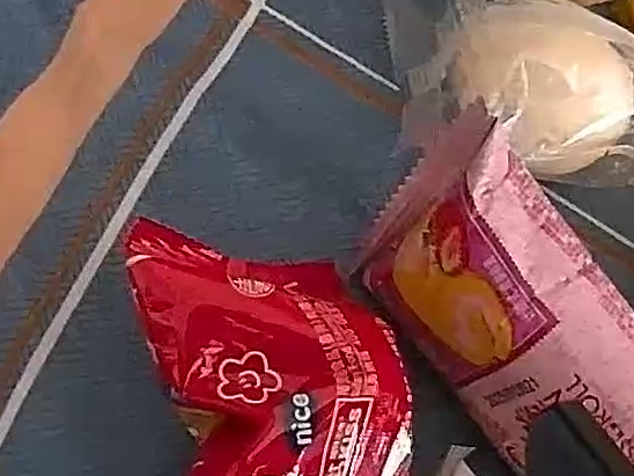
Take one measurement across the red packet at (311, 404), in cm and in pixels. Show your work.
True size ≈ 4.7 cm
Endpoints: (184, 416), (410, 396)
Size in pixels = √((410 - 184)² + (416 - 396)²) = 227 px
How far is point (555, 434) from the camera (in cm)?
9.3
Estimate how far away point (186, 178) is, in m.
0.19
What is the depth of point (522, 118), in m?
0.17
